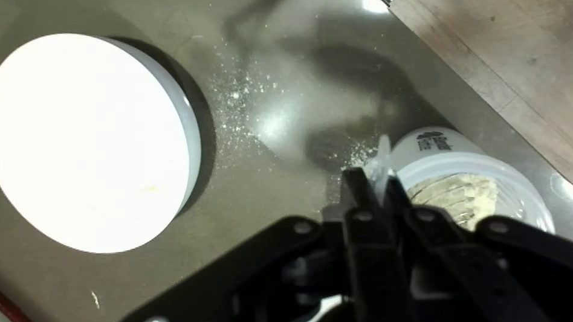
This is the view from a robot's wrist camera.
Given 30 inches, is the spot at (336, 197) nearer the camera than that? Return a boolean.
true
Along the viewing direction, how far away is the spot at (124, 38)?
It's about 14 inches away.
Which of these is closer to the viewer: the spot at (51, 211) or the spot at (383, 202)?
The spot at (383, 202) is closest.
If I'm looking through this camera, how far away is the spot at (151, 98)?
The camera is 12 inches from the spot at (151, 98).
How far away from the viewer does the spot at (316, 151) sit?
14 inches.
